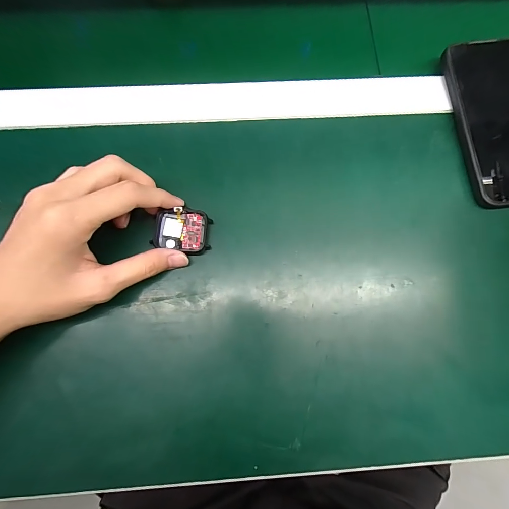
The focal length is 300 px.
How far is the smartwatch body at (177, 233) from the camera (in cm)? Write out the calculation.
Opposite edges: (149, 241), (207, 241)
True size ≈ 4.9 cm
Size in the image = 207 - 149 = 58 px
Depth = focal length × true size / size in the image = 300 × 4.9 / 58 = 25.3 cm
